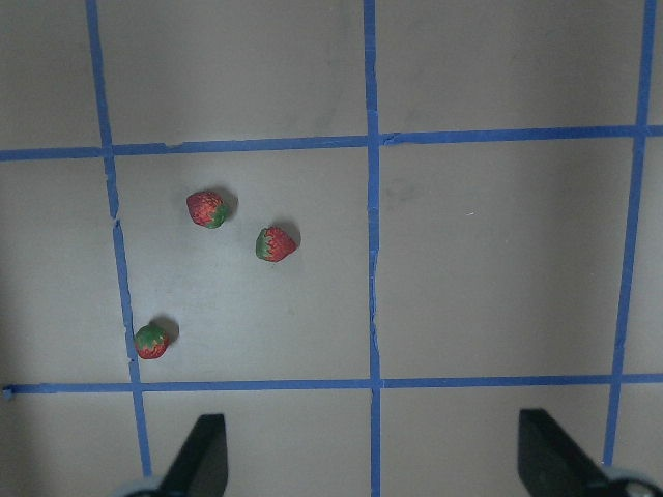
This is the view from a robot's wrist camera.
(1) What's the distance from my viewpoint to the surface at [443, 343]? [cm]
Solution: 47.4 cm
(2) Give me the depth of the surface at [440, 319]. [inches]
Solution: 18.5 in
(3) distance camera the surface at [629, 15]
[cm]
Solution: 40.6 cm
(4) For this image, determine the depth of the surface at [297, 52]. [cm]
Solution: 42.1 cm
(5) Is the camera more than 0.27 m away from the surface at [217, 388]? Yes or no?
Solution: Yes
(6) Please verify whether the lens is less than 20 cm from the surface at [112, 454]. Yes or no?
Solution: No
